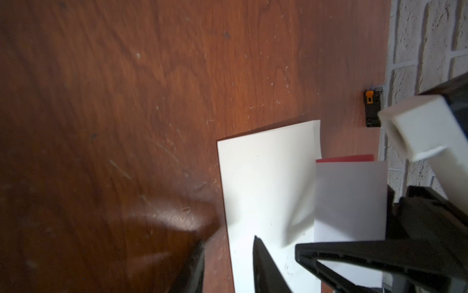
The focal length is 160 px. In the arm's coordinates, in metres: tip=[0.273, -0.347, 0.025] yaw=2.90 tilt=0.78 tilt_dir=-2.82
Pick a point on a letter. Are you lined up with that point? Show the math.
Letter: at (350, 200)
Going straight down, the gripper lands at: (215, 238)
Offset right in the picture ≈ 0.103 m
Offset up in the picture ≈ 0.011 m
Picture right, in the arm's axes = (cos(yaw), sin(yaw)) = (cos(2.90), sin(2.90)) = (-0.971, 0.239)
Picture up, in the arm's axes = (-sin(yaw), cos(yaw)) = (-0.239, -0.971)
Move = offset right × picture right + offset up × picture up = 0.103 × (-0.971, 0.239) + 0.011 × (-0.239, -0.971) = (-0.103, 0.014) m
Target = tip + move = (0.273, -0.347) + (-0.103, 0.014) = (0.170, -0.333) m
Distance to move = √((-0.103)² + 0.014²) = 0.104 m
Lined up (within 0.02 m)? 0.104 ≥ 0.02, so no
